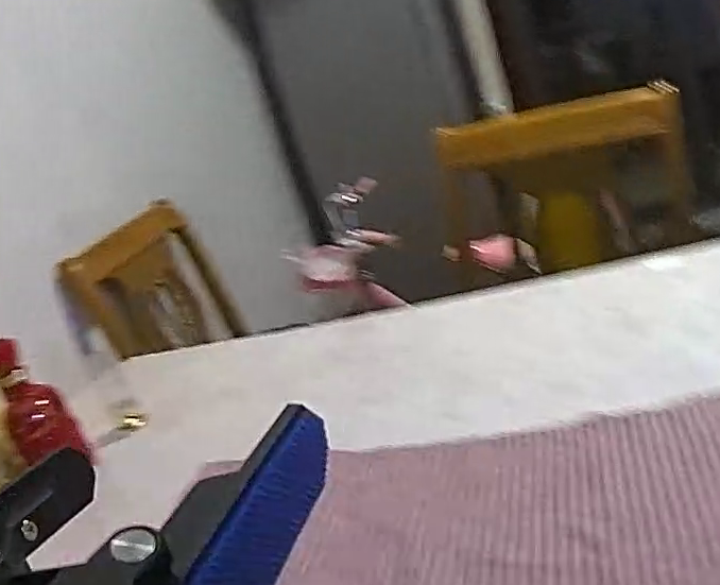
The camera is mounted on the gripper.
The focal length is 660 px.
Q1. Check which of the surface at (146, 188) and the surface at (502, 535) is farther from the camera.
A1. surface at (146, 188)

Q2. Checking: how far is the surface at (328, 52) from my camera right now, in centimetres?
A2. 193.1

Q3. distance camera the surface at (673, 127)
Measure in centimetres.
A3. 86.5

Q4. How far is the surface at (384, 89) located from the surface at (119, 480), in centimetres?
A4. 149.9

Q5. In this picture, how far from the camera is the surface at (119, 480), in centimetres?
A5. 74.0

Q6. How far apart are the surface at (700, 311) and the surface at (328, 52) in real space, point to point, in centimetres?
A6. 158.9

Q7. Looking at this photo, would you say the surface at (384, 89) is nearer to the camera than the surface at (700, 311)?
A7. No

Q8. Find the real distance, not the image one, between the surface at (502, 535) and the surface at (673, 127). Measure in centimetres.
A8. 69.8

